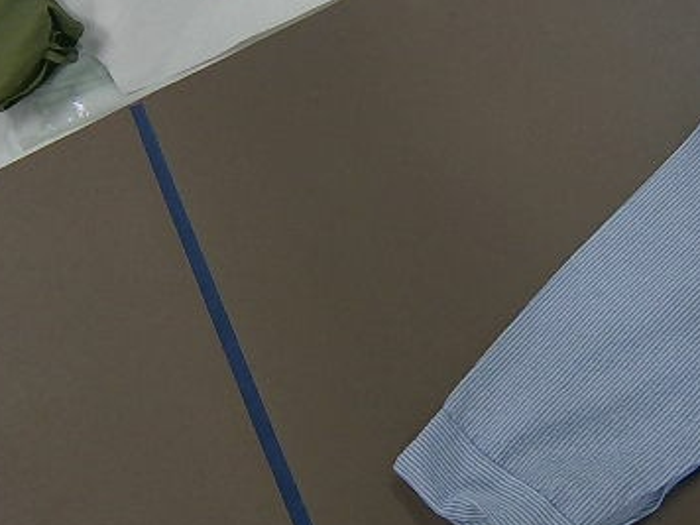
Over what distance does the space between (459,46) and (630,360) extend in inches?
9.88

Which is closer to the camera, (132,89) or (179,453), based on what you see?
(179,453)

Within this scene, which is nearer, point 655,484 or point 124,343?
point 655,484

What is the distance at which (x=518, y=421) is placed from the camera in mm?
512

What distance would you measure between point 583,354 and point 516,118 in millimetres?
168

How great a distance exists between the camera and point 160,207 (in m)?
0.631

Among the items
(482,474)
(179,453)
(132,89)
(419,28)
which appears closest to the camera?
(482,474)

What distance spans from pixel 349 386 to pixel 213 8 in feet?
1.397

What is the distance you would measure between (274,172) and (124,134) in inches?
4.68

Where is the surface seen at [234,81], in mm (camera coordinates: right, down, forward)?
(-81, -129, 659)

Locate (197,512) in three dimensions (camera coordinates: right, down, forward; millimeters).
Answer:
(-87, 143, 541)

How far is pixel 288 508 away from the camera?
1.736 ft

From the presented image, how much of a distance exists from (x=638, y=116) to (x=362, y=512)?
299 mm

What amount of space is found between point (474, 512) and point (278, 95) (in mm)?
317

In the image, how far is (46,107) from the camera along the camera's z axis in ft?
2.678

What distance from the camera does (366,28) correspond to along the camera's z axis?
2.134 feet

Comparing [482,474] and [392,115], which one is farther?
[392,115]

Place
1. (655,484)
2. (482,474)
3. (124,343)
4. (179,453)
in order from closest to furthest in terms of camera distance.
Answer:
(655,484), (482,474), (179,453), (124,343)

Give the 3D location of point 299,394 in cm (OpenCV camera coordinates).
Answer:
(-2.9, 7.9, 55.5)

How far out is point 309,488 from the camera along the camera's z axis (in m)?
0.531

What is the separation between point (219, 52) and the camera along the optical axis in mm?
804

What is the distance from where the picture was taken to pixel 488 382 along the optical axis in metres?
0.528

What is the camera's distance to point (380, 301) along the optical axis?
0.566 m
